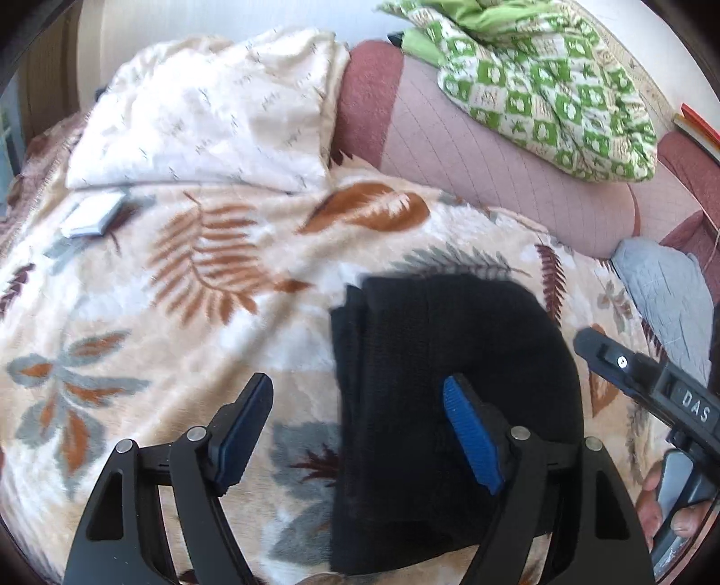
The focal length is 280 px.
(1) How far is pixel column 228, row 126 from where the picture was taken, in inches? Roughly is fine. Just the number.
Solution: 9
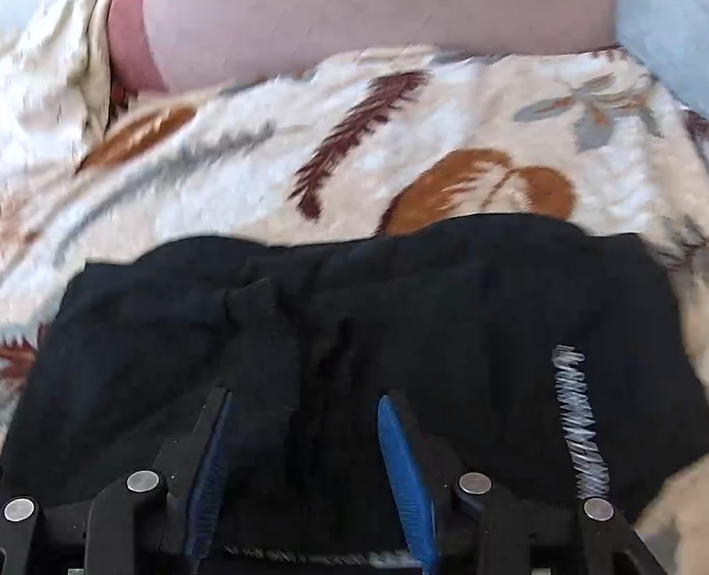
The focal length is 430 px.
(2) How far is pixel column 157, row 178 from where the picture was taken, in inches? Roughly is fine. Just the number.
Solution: 14
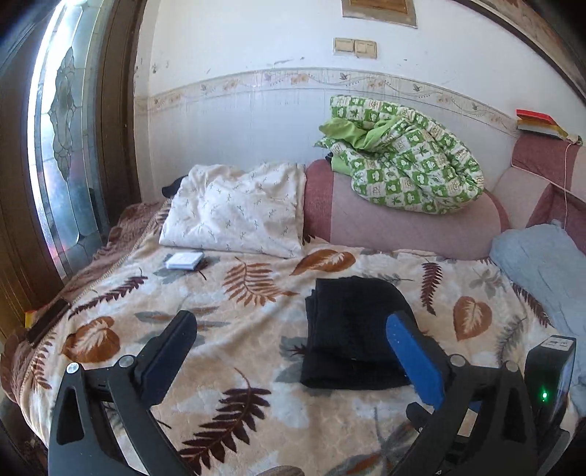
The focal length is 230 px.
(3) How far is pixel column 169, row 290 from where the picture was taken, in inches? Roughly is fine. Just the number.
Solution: 16
